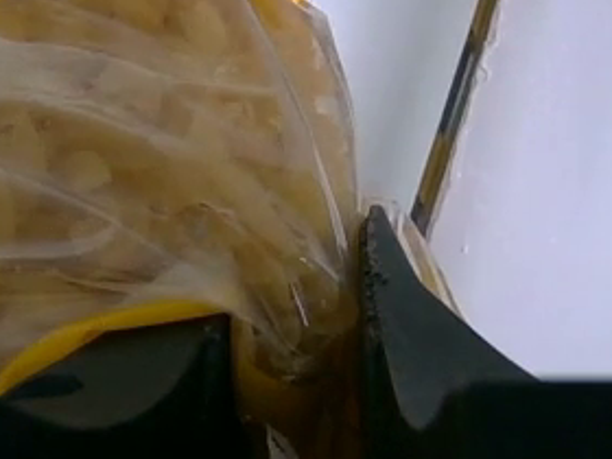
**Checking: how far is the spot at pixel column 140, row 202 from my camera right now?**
124 millimetres.

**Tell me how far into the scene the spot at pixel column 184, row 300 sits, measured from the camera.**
100 millimetres.

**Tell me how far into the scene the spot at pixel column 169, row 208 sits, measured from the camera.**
124 millimetres.

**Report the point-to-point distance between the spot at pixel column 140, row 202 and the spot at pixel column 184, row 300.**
29 millimetres.

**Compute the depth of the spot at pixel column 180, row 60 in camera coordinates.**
148 millimetres.

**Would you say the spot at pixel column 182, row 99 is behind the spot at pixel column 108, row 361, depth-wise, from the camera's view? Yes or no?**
Yes.

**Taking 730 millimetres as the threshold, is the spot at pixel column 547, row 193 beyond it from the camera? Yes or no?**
No.

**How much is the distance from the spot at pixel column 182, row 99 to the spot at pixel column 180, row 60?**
12 millimetres.

